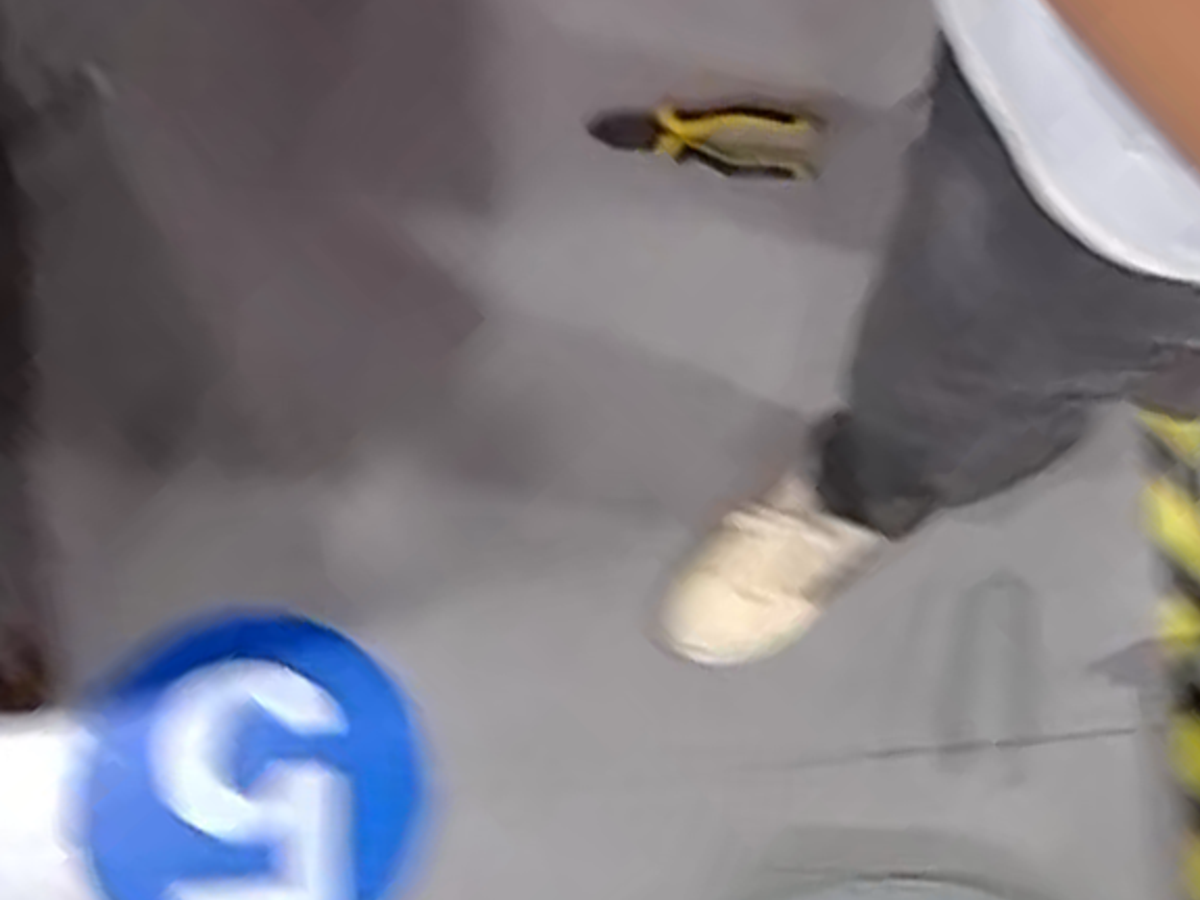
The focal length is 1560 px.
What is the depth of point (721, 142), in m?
1.382
